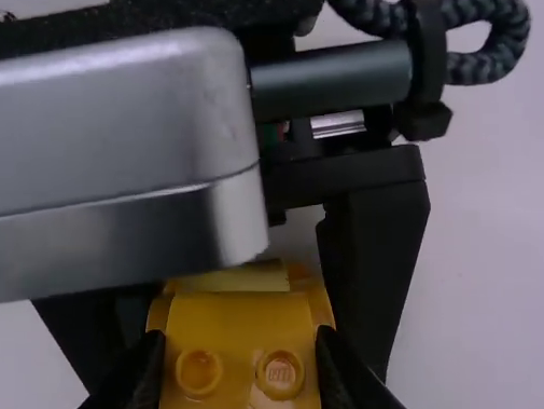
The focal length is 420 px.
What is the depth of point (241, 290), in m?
0.104
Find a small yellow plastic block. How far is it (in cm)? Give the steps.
Pixel: (239, 390)
Opposite edges: (165, 357), (315, 357)
Apparent span = 315 − 165 = 150 px
True span ≈ 3.1 cm
Distance = focal length × true span / apparent span = 420 × 3.1 / 150 = 8.7 cm
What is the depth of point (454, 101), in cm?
21.4
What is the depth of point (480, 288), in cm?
16.0
